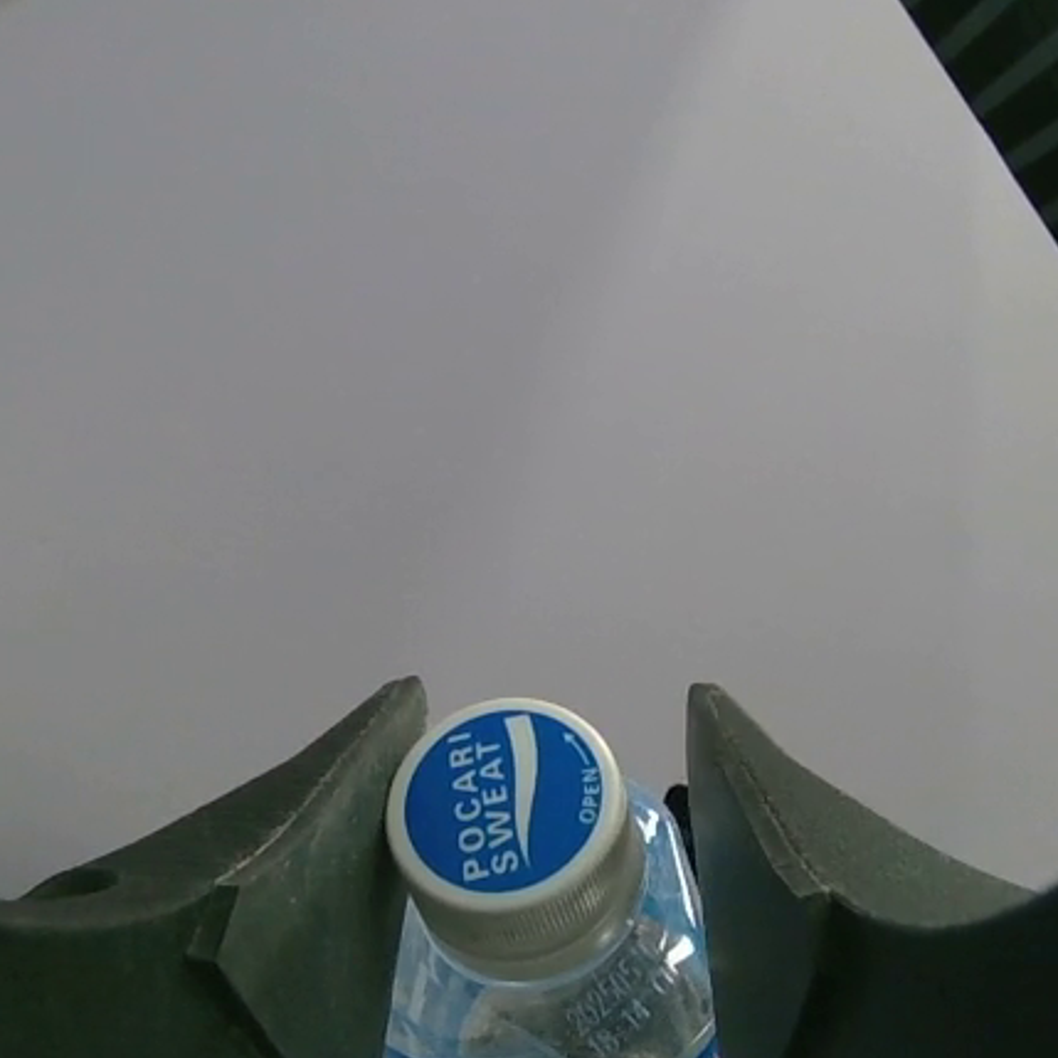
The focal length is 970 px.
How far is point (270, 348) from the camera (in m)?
0.677
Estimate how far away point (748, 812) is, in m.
0.095
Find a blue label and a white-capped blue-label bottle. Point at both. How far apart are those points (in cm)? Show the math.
Blue label: pixel (504, 792), depth ≈ 11.5 cm
White-capped blue-label bottle: pixel (553, 1014), depth ≈ 12.8 cm
Offset in the image plane ≈ 3.3 cm
Depth offset = 12.8 - 11.5 = 1.3 cm
Straight-line distance = √(offset in the image plane² + depth offset²) = √(3.3² + 1.3²) = 3.5 cm
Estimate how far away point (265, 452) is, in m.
0.678
